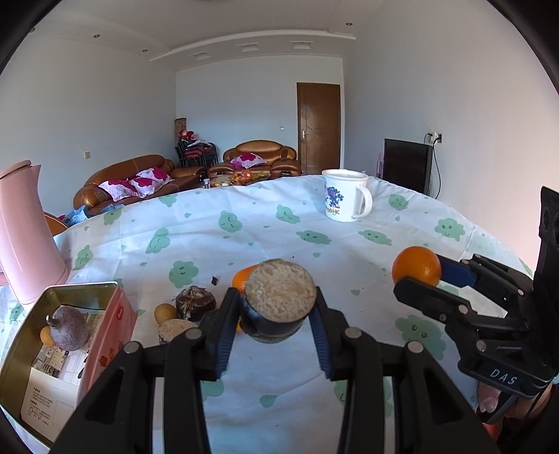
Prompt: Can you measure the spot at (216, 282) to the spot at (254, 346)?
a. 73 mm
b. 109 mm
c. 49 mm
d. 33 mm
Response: b

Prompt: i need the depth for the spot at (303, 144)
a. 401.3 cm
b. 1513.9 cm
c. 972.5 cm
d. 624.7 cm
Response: a

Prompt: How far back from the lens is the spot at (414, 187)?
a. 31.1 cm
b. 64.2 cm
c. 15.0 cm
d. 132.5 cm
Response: d

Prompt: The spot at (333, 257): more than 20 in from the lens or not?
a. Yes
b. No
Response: b

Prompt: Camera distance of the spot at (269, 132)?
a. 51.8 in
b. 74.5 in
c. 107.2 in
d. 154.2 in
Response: d

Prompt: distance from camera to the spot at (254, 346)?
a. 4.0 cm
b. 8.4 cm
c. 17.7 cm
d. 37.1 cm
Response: c

